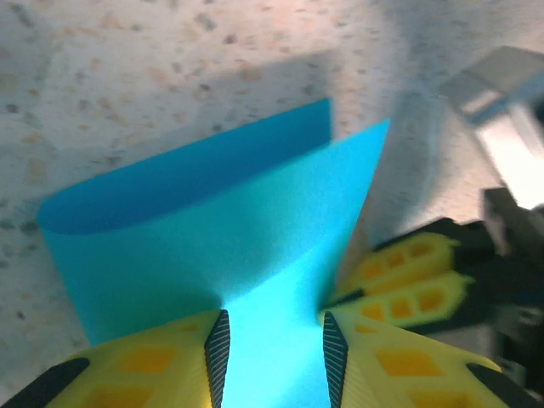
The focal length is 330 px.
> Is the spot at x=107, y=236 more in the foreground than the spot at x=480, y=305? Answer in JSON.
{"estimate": true}
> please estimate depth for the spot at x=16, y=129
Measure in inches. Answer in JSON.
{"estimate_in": 2.4}
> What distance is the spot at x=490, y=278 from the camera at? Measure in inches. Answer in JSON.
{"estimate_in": 4.3}
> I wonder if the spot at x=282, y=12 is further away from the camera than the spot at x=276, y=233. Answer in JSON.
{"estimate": false}
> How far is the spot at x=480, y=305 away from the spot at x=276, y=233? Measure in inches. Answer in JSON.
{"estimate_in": 2.7}
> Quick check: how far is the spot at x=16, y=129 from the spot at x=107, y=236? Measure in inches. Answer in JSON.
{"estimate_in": 1.1}
